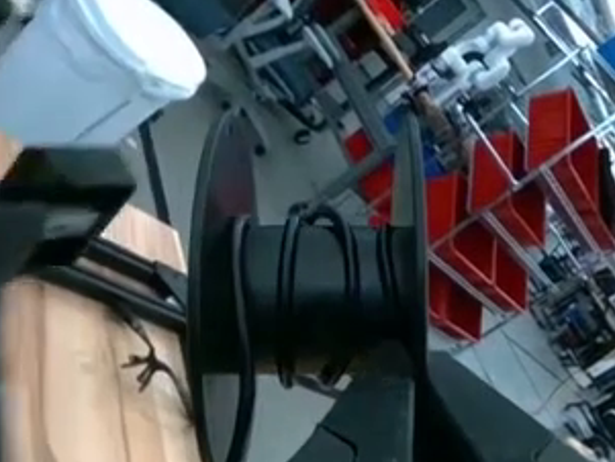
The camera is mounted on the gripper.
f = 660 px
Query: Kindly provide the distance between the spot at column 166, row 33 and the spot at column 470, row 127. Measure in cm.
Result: approx 191.9 centimetres
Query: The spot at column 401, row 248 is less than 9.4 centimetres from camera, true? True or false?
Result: False
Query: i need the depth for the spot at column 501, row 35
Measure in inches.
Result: I'd estimate 131.0 inches.
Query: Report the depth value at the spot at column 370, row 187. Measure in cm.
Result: Approximately 363.9 centimetres.
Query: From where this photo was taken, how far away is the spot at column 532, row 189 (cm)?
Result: It's 312.8 centimetres away.
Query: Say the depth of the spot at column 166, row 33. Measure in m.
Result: Approximately 1.850 metres.
